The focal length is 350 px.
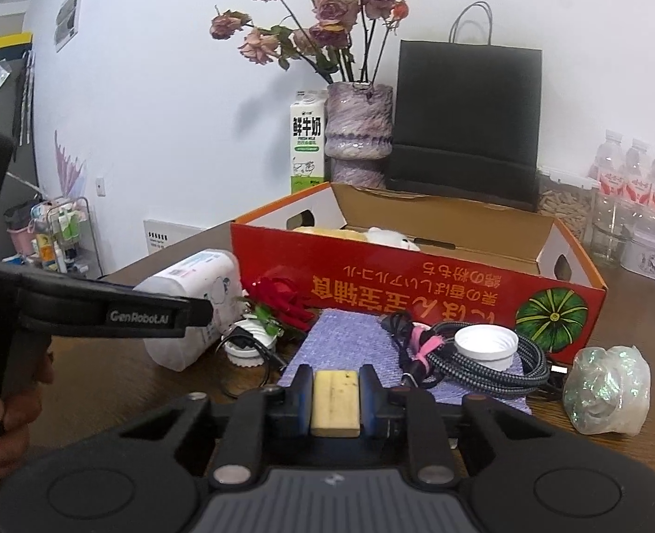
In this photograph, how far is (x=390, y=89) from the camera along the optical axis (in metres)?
0.587

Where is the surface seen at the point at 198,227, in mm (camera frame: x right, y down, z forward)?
(-422, -132, 1083)

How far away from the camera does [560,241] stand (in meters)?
0.338

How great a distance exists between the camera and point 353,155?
61.4 cm

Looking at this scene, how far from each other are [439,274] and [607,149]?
0.516 metres

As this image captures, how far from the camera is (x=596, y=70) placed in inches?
16.81

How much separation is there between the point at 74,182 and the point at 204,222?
110.8 cm

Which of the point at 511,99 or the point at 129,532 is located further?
the point at 511,99

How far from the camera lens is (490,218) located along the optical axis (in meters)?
0.423

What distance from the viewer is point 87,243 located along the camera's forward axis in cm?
155.2

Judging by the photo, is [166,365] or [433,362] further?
[166,365]

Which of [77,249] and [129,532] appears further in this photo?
[77,249]

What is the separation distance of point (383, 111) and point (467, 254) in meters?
0.320

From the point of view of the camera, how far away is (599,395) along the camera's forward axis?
0.476ft

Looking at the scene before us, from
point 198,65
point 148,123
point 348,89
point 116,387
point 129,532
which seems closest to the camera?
point 129,532

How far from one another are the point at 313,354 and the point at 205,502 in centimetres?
15.6

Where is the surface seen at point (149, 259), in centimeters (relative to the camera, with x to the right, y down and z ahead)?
(-24.8, -1.4, 43.9)

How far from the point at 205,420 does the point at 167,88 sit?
46.64 inches

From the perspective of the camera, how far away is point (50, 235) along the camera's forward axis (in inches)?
50.99

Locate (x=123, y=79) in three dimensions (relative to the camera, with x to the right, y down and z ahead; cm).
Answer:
(-79.3, -74.3, 103.8)

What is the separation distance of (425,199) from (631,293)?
332 mm

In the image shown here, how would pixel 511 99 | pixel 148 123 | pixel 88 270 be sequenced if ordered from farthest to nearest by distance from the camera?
pixel 88 270 → pixel 148 123 → pixel 511 99

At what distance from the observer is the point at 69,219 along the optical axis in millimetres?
1281
